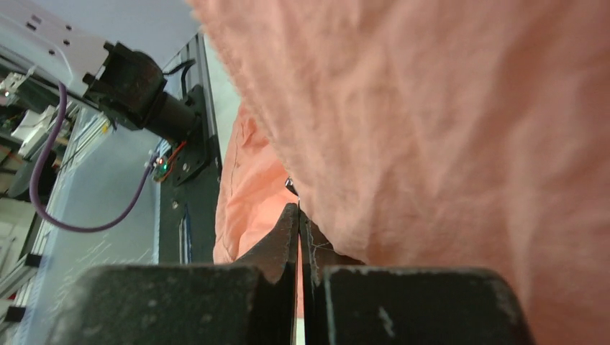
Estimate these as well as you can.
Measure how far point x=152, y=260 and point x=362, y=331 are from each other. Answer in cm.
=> I get 42.2 cm.
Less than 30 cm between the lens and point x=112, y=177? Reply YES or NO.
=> NO.
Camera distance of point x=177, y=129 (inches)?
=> The depth is 17.8 in.
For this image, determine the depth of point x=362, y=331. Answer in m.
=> 0.030 m.
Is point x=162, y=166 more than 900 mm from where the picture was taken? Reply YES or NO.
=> NO.
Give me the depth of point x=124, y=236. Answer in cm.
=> 46.4 cm.
